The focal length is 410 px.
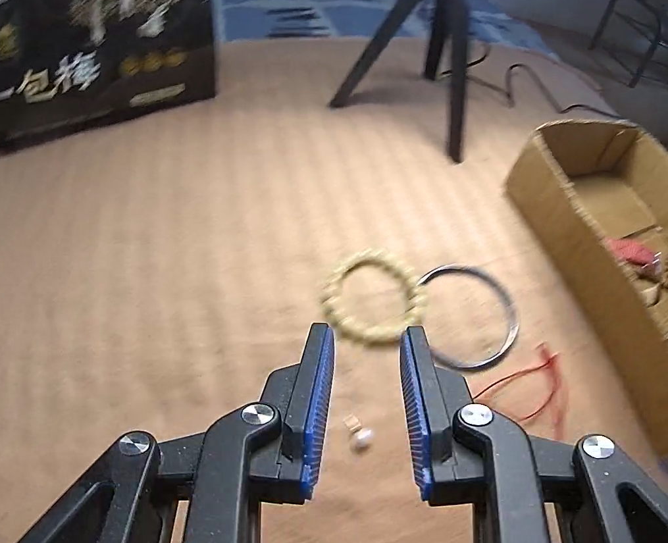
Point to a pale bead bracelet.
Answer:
[371,304]

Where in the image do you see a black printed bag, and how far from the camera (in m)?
[90,43], 0.248 m

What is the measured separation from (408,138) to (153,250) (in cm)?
22.7

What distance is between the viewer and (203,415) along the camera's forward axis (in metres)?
0.194

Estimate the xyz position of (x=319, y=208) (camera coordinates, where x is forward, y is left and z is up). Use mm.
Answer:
(278, 10, 43)

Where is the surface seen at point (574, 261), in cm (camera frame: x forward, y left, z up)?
(24.0, -16.2, 0.4)

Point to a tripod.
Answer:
(445, 16)

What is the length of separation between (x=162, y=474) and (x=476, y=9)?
807 mm

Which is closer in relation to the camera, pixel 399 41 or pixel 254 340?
pixel 254 340

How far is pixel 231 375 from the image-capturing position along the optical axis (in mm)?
208

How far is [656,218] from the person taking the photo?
0.299m

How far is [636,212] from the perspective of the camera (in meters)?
0.305

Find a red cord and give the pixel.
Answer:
[523,387]

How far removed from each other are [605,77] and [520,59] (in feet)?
4.169

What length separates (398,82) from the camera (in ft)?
1.271

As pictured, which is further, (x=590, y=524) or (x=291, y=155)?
(x=291, y=155)

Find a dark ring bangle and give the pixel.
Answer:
[470, 316]

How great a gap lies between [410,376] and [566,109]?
461 millimetres

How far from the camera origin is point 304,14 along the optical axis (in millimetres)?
490

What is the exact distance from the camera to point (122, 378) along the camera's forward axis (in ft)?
0.648

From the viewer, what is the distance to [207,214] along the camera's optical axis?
0.265 metres

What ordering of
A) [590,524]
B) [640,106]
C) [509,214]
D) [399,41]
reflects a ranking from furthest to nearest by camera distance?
[640,106] > [399,41] > [509,214] > [590,524]

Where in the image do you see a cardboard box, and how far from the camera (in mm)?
(560, 206), 236 mm
